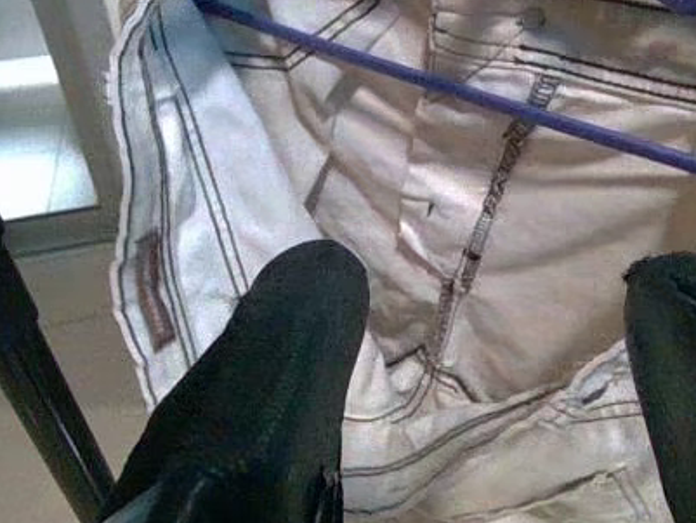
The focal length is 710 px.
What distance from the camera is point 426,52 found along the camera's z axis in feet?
1.010

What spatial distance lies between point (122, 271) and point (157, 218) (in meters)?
0.028

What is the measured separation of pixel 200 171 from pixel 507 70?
0.455ft

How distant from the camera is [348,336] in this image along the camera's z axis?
9.3cm

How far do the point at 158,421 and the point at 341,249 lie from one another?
43 mm

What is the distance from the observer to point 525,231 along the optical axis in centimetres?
29.8

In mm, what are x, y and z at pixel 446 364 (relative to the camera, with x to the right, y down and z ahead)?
(48, 48, 335)

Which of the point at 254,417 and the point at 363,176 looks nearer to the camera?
the point at 254,417

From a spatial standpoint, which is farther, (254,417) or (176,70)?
(176,70)

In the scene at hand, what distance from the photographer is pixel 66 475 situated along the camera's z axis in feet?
1.238

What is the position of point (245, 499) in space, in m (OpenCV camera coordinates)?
(-0.009, 0.020, 0.063)

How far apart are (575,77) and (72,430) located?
278 mm

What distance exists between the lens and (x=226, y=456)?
63 millimetres

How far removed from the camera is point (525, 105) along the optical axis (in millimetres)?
283

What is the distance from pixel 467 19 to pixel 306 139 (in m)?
0.098

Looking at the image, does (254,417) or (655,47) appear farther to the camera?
(655,47)

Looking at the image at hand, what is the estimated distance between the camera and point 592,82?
0.269 metres

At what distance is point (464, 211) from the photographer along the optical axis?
0.312 m

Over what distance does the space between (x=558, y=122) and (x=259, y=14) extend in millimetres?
147

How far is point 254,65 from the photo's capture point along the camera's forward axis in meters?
0.335

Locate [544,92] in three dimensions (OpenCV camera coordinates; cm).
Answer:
(8.0, -6.9, 27.8)
